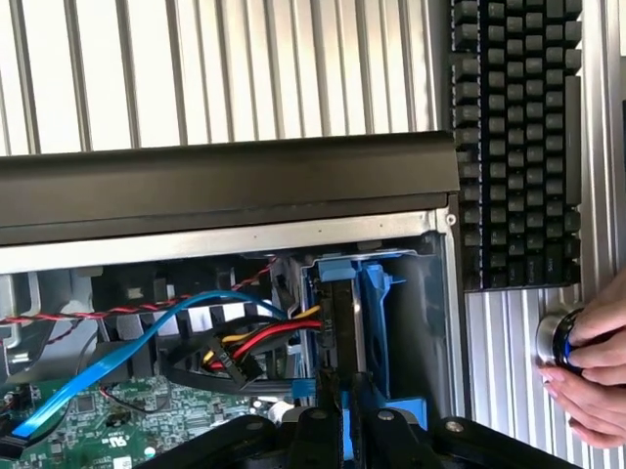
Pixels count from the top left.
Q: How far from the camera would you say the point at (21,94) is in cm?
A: 30.7 cm
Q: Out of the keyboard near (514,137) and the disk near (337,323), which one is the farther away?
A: the keyboard
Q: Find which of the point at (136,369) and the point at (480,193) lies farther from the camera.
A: the point at (480,193)
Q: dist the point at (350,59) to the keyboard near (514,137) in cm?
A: 15.7 cm
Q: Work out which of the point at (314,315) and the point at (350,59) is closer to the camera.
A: the point at (314,315)
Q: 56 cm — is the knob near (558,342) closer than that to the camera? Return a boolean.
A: true
